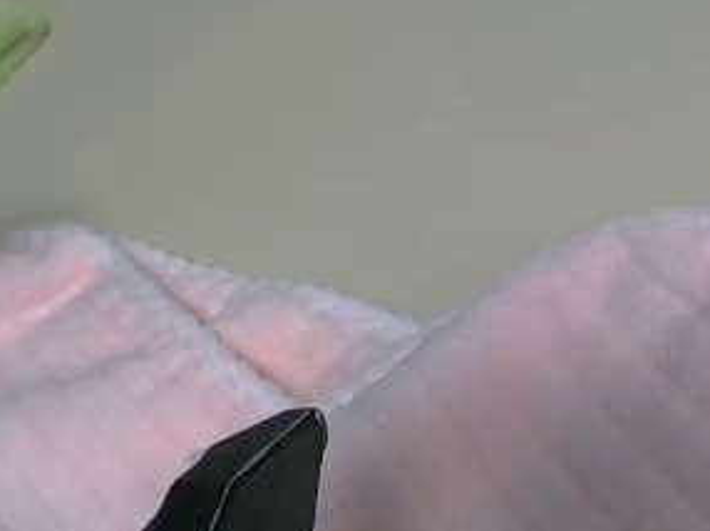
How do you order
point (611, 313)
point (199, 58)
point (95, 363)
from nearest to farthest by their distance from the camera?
point (611, 313)
point (95, 363)
point (199, 58)

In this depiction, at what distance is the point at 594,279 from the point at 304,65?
18.5 centimetres

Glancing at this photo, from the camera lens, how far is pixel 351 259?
0.277 m

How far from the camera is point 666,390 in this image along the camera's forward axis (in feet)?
0.535

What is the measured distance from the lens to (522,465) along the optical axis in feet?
0.564

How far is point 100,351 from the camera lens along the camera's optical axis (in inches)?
10.51

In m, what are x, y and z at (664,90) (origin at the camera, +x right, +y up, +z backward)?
(0.090, 0.051, -0.280)

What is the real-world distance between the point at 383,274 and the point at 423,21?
0.109 meters

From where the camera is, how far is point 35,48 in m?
0.405

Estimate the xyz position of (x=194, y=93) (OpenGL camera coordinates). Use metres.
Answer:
(-0.055, 0.059, -0.353)

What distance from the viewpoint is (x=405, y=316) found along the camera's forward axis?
0.255m

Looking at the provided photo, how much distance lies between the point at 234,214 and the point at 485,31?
101mm

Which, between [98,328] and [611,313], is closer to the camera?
[611,313]

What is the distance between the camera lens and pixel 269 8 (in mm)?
370

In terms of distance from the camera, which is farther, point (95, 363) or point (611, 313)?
point (95, 363)

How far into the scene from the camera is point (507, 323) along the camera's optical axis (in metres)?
0.187

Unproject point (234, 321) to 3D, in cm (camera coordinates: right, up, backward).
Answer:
(-3.1, -1.5, -25.8)

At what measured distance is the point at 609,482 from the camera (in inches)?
6.33

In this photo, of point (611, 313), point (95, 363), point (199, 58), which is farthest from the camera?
point (199, 58)

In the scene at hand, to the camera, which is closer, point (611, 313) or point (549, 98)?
point (611, 313)

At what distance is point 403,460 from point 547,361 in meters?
0.033

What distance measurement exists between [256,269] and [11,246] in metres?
0.084

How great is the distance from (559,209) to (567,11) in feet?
0.276
